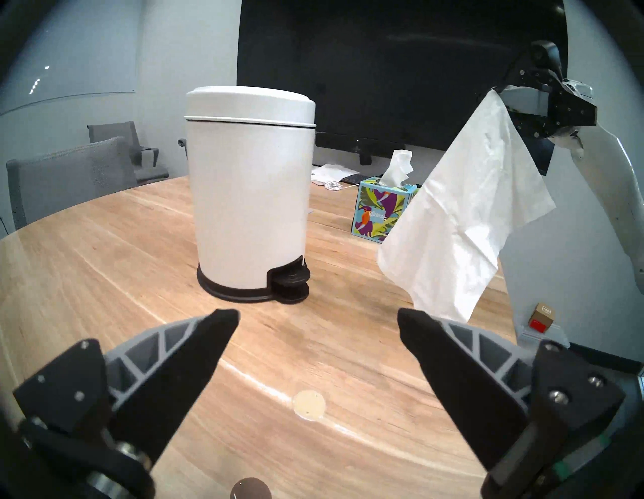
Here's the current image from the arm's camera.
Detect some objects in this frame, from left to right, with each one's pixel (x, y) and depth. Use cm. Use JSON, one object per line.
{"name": "gray chair", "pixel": [143, 174], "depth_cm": 192.4}
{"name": "white trash can", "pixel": [249, 150], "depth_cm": 25.6}
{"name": "colorful tissue box", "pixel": [378, 207], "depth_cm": 54.2}
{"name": "black television", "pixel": [381, 77], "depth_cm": 104.4}
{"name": "small brown box", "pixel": [544, 314], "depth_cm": 108.8}

